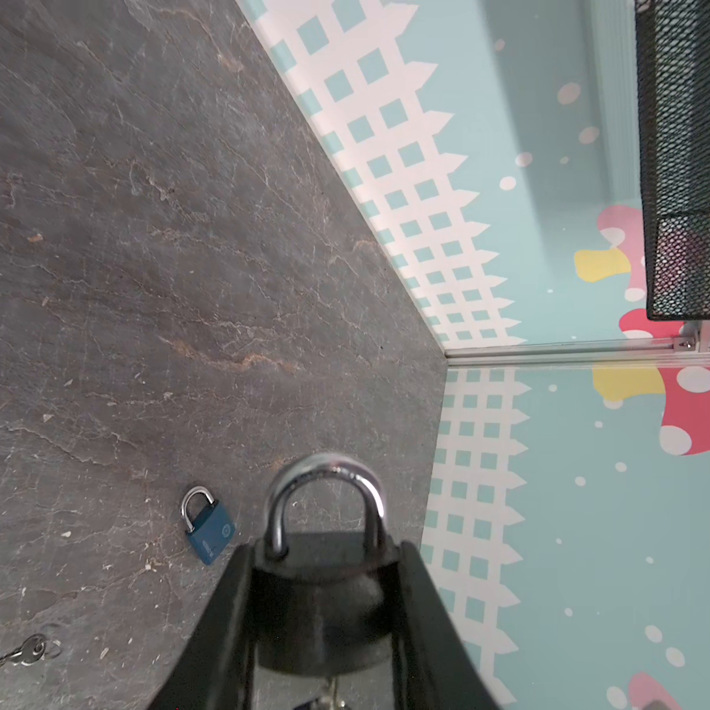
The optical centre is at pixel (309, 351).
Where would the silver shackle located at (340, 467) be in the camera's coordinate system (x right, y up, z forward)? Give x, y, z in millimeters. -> (5, -26, 90)
